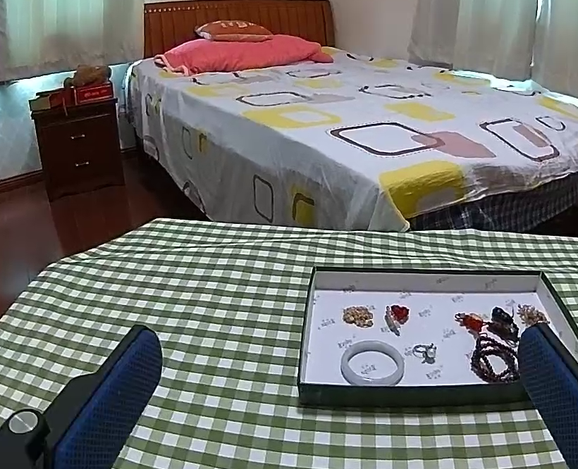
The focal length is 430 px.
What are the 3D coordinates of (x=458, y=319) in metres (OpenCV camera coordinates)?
(0.212, 0.110, 0.513)

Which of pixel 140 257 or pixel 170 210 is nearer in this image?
pixel 140 257

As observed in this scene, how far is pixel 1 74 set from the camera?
1796mm

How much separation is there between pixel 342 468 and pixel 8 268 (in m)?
1.660

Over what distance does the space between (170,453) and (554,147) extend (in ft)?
4.291

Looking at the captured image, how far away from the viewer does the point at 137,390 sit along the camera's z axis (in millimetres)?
101

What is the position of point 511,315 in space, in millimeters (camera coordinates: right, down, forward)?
(288, 110, 510)

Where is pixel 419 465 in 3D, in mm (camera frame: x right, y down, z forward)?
(112, 211, 341)

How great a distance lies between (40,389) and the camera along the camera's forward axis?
0.413 meters

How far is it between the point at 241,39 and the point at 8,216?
1.557 m

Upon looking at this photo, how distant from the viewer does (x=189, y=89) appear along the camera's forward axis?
1.621 m

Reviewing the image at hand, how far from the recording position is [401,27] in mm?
2349

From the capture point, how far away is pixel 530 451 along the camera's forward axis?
0.332 metres

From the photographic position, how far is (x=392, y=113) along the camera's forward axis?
1205 millimetres

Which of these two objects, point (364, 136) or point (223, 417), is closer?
point (223, 417)

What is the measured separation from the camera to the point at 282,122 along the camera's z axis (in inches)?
42.46

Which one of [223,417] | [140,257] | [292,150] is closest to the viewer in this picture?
[223,417]

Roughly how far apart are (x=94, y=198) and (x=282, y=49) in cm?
127.3

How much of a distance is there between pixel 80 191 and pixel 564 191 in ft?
7.170

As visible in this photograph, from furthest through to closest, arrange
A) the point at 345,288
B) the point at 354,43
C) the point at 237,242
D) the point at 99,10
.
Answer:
the point at 354,43, the point at 99,10, the point at 237,242, the point at 345,288

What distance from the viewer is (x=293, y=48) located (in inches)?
89.06

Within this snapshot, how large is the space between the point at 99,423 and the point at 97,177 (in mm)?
2288

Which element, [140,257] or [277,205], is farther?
[277,205]
